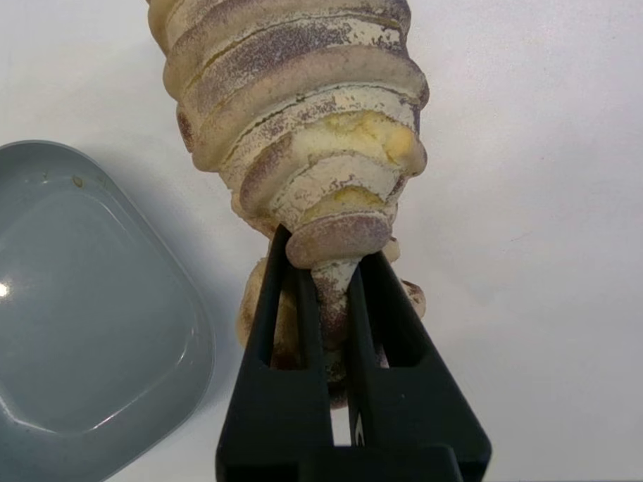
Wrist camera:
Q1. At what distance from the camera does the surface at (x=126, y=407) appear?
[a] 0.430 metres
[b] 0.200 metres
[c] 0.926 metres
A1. b

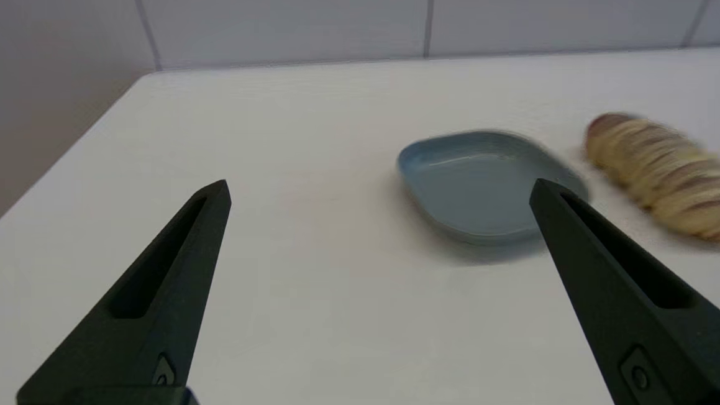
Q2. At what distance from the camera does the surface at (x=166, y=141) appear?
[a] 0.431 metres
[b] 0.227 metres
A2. a

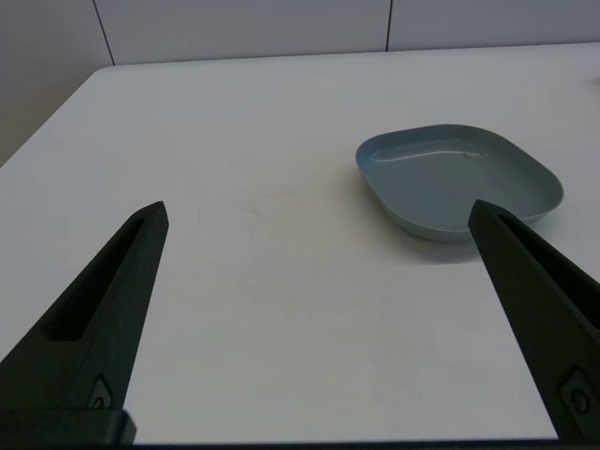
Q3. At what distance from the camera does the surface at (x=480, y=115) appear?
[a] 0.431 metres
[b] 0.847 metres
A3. a

